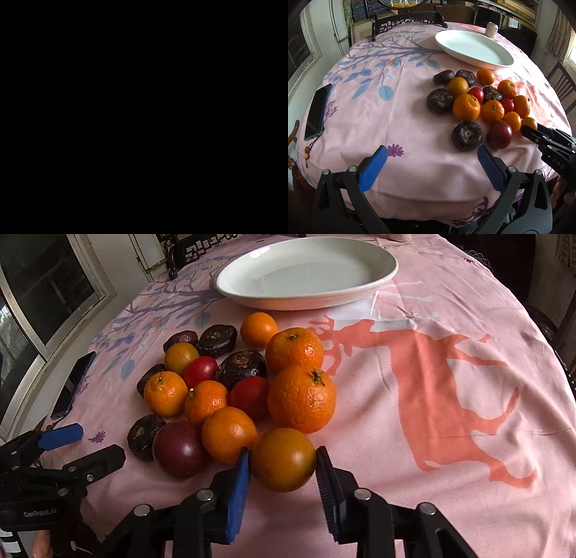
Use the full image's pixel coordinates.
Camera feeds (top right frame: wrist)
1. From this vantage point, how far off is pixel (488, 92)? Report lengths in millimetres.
174 mm
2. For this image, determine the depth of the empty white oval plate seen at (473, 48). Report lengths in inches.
12 in
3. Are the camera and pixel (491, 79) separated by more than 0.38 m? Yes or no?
no
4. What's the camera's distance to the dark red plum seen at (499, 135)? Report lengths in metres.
0.12 m
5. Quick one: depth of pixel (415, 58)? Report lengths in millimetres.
255 mm
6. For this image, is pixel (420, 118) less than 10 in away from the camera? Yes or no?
yes
